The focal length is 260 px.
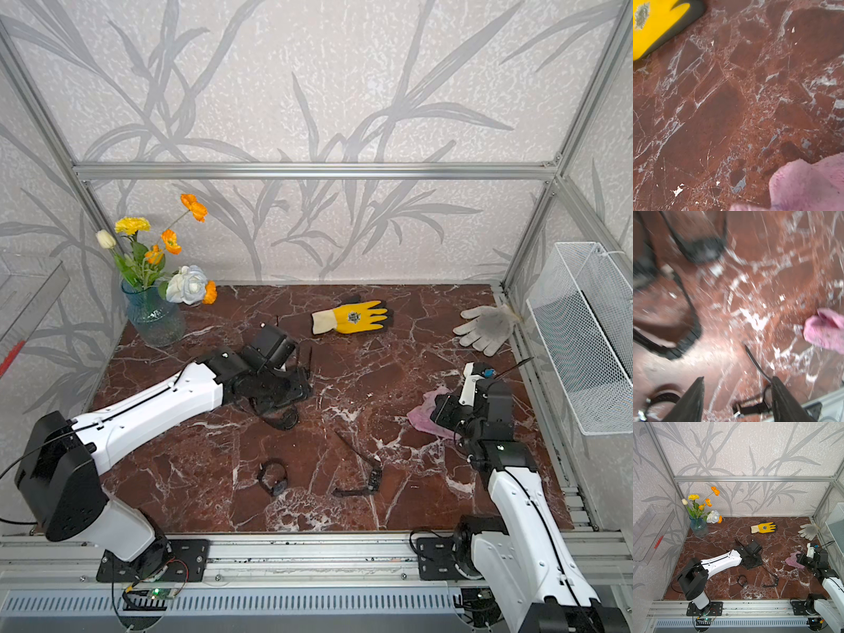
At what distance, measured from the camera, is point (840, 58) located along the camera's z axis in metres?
0.229

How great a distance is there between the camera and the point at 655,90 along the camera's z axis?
351 millimetres

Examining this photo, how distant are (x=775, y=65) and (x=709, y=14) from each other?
0.427 ft

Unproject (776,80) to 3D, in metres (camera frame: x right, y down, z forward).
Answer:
(0.037, -0.022, 0.257)

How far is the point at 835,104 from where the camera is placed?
217mm

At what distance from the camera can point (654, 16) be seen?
1.198ft

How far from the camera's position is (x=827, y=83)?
22.8 cm

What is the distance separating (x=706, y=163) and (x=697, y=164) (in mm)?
12

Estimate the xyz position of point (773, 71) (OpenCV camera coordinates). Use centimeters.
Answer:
(3.5, -3.0, 26.1)

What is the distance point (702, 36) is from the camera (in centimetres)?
33.8

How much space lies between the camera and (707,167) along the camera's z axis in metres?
0.264

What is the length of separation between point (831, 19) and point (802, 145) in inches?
4.49

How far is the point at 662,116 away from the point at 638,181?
0.259ft

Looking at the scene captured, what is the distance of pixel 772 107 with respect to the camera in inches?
9.78

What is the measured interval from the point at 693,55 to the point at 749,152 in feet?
0.495

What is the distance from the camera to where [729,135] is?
263 mm

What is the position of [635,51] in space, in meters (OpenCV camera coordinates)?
(-0.145, -0.070, 0.376)
